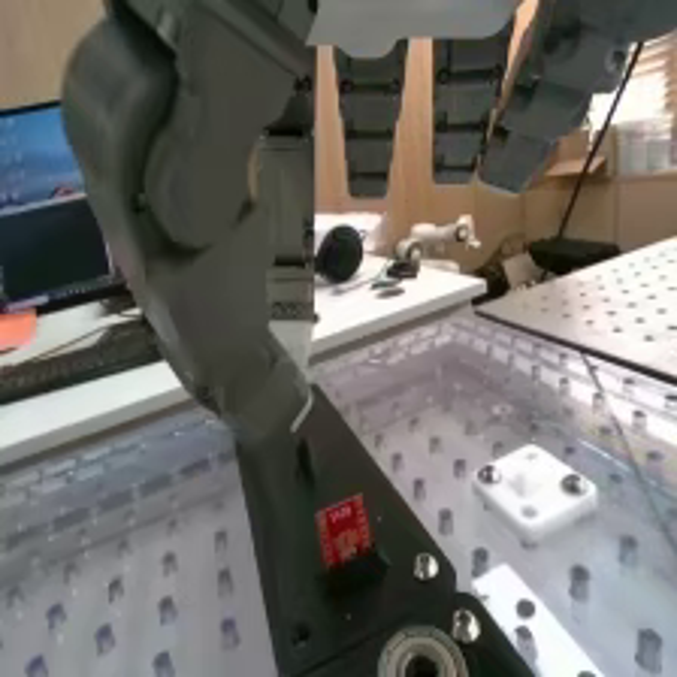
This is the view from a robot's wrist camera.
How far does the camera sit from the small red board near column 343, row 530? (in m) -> around 0.163 m
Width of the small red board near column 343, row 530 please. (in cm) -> around 1.9 cm
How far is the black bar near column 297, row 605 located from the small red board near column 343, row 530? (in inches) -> around 1.1 in
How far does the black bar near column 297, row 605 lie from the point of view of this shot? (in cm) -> around 15.6 cm
